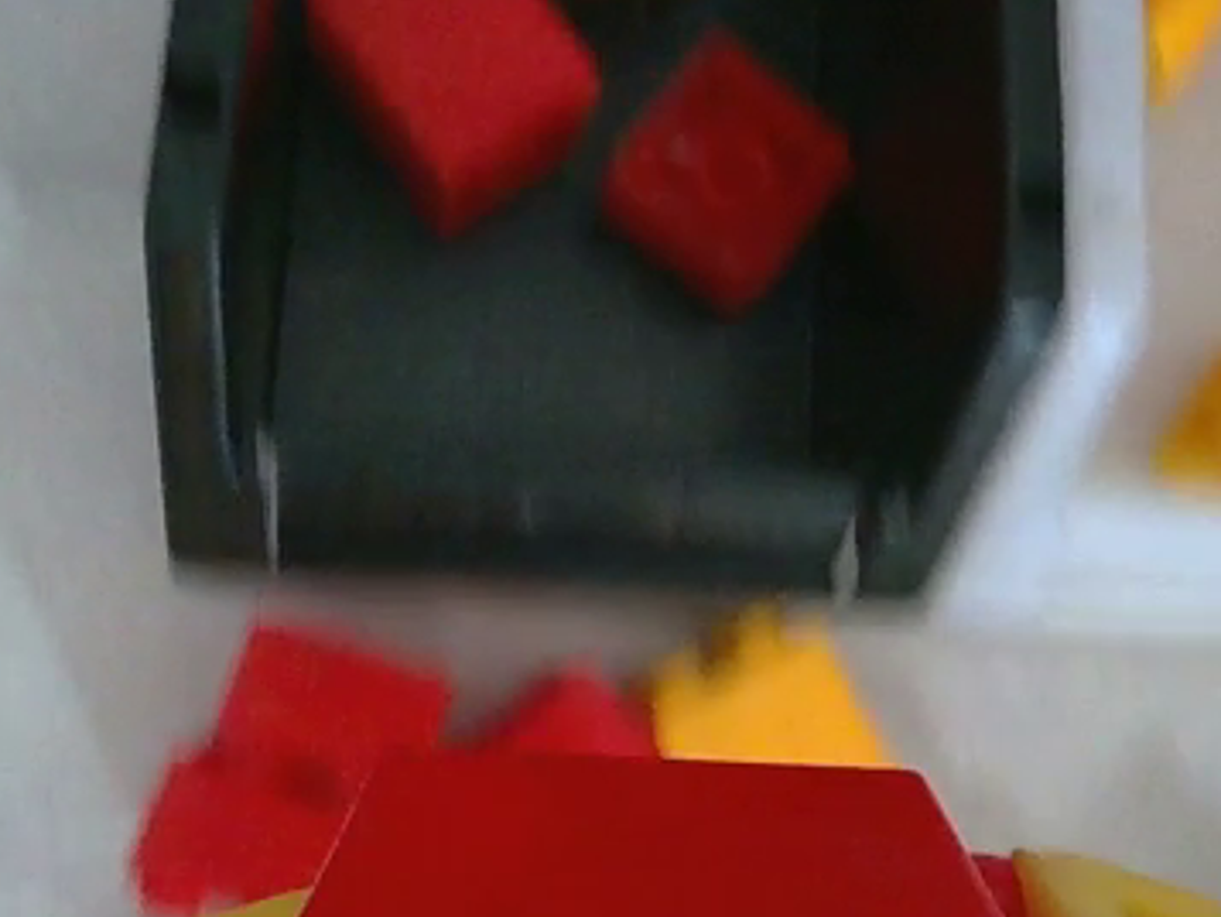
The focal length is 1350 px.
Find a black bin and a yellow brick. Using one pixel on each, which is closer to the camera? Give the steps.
Black bin: at (504, 398), depth ≈ 24.2 cm
Yellow brick: at (764, 699), depth ≈ 21.5 cm
Depths: 21.5 < 24.2
Answer: yellow brick
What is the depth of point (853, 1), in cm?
24.8
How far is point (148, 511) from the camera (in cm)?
22.9
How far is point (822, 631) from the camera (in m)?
0.251
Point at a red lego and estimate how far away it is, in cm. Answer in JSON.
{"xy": [473, 83], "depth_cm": 21.5}
